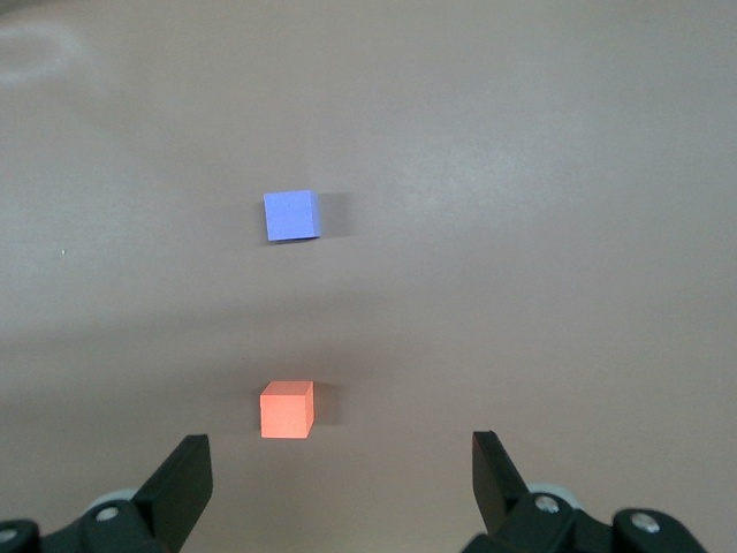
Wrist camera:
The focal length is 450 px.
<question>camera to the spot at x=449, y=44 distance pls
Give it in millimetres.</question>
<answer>Maybe 588 mm.</answer>
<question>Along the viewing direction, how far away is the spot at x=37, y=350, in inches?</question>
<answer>The spot at x=37, y=350 sits about 26.1 in away.</answer>
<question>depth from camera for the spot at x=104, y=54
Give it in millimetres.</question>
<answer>Roughly 608 mm from the viewpoint.</answer>
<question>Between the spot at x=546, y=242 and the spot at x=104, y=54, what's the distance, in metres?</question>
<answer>Best guess: 0.663 m.</answer>
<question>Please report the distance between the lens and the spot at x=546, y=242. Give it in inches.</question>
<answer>Estimated at 24.2 in.</answer>
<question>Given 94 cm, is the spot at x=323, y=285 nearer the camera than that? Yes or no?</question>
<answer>Yes</answer>
